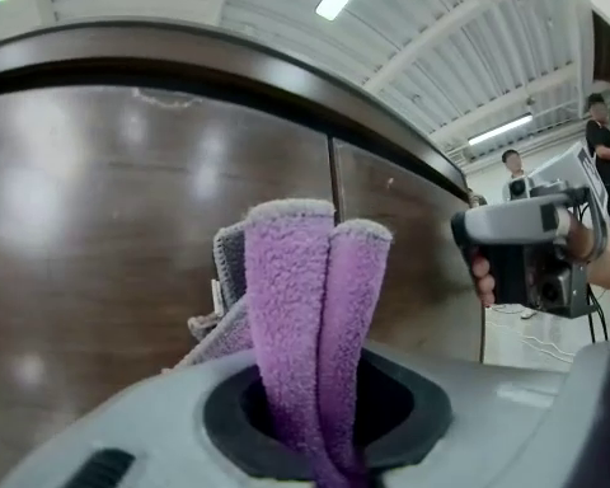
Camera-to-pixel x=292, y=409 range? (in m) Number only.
0.073
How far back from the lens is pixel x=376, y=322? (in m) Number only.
0.150
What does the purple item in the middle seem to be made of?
It seems to be made of soft, fuzzy fabric, like microfiber or terry cloth.
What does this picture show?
A wide-angle view from a gripper shows fuzzy purple and gray cloths in front of brown panels, with a hand holding another device and people in the background on the right.
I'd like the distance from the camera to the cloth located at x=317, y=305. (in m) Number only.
0.075
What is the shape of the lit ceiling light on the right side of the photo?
It is a long, thin, straight bar.
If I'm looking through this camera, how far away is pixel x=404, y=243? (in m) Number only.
0.183
